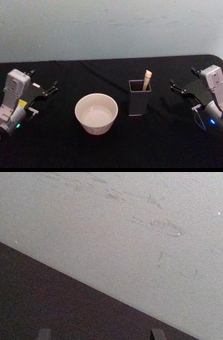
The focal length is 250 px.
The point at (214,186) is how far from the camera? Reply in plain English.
Around 361 mm.
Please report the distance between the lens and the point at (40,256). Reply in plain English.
456 mm.
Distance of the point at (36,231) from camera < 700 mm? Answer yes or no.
yes
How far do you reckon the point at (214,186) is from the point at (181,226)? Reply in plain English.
They're about 71 mm apart.
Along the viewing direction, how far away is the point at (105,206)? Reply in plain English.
It's about 402 mm away.
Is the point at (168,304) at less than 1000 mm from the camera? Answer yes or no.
yes
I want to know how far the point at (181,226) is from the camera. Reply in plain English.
It's about 389 mm away.
